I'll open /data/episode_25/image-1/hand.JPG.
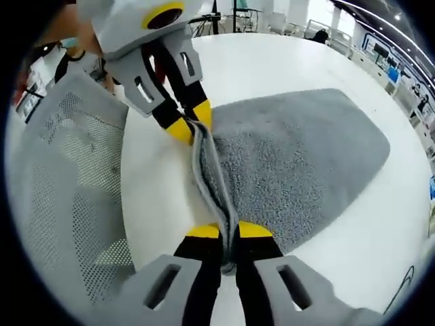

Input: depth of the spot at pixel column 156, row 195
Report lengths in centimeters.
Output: 14.3
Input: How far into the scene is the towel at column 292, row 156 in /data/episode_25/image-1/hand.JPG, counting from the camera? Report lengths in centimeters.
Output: 15.0
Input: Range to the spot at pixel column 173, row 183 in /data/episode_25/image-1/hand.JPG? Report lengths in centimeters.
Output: 15.0
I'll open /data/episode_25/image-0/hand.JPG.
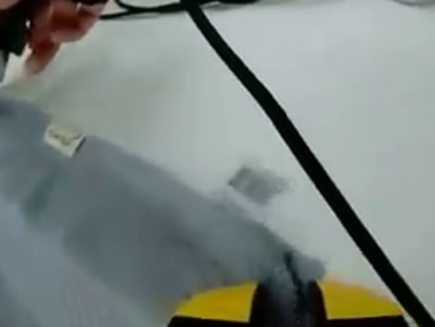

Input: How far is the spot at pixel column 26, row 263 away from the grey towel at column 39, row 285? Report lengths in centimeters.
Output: 1.8
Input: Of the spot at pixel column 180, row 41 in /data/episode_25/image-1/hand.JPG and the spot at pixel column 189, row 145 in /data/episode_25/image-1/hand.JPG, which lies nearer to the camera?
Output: spot at pixel column 180, row 41 in /data/episode_25/image-1/hand.JPG
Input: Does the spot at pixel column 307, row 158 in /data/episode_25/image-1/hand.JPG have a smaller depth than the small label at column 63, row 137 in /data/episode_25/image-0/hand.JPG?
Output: yes
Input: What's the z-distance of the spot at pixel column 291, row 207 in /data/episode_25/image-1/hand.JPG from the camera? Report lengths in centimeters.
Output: 12.4
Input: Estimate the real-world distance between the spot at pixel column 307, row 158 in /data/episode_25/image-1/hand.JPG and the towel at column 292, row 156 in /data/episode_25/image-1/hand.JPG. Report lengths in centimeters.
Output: 2.1
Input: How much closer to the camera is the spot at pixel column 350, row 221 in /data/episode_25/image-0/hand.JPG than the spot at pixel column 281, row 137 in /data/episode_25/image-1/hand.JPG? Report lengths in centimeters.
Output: 2.5
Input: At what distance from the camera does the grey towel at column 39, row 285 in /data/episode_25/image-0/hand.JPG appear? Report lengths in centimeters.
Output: 15.3
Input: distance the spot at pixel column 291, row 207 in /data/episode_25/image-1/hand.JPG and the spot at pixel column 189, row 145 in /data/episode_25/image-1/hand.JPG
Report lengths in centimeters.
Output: 12.8
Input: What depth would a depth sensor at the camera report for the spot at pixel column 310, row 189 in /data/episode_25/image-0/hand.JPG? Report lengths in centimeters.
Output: 15.2
